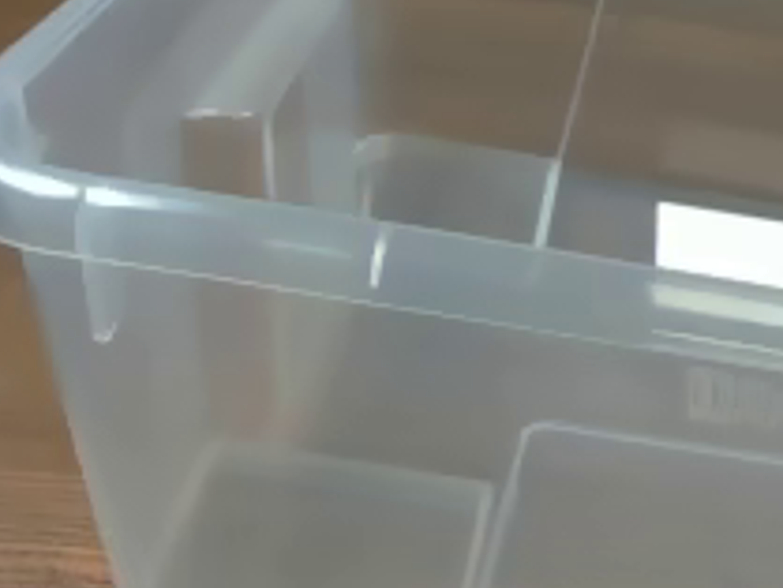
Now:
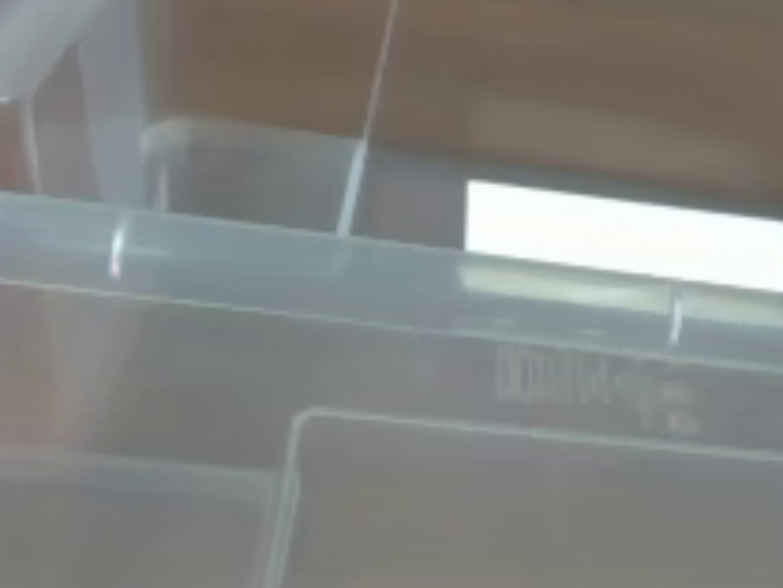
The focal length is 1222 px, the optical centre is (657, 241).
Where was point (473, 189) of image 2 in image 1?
[664, 209]
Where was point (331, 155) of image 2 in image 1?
[526, 172]
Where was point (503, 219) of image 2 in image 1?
[690, 239]
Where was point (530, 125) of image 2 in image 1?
[720, 148]
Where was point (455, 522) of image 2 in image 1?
[664, 540]
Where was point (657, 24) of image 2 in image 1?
out of view
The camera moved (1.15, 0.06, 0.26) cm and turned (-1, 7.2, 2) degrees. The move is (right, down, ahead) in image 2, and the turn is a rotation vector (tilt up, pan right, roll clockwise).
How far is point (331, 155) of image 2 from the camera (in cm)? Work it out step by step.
In image 1: (526, 172)
Lens distortion: small
Without the rotation = (526, 172) rotated by (1, -7.2, -2) degrees = (365, 156)
Shift in x = 365 - 331 = 34 px
Pixels from centre = 365 - 657 = -292 px
Depth = (focal length · move right - pixels from centre · move ahead) / shift = (1222 · 1.15 - (-292) · 0.26) / 34 = (1405.3 - (-75.92)) / 34 = 1481.22 / 34 = 43.6 cm
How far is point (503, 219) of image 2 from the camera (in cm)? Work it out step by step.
In image 1: (690, 239)
Lens distortion: small
Without the rotation = (690, 239) rotated by (1, -7.2, -2) degrees = (536, 219)
Shift in x = 536 - 503 = 33 px
Pixels from centre = 536 - 657 = -121 px
Depth = (focal length · move right - pixels from centre · move ahead) / shift = (1222 · 1.15 - (-121) · 0.26) / 33 = (1405.3 - (-31.46)) / 33 = 1436.76 / 33 = 43.5 cm
